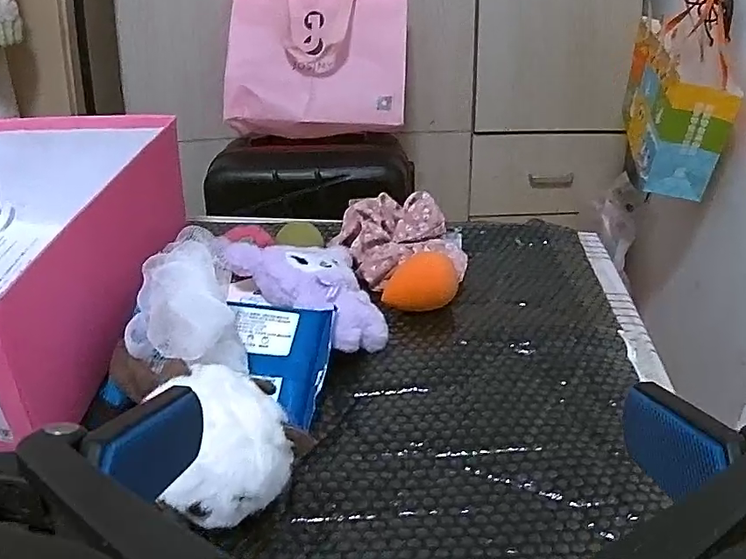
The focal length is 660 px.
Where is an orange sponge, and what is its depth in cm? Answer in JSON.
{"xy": [422, 283], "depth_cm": 44.6}
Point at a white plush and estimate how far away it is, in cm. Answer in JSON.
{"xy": [242, 469], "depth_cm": 26.8}
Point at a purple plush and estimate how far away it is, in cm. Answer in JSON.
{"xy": [290, 274], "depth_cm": 41.9}
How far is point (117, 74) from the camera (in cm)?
127.1
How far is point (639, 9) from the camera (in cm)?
121.6
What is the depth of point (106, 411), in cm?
35.5
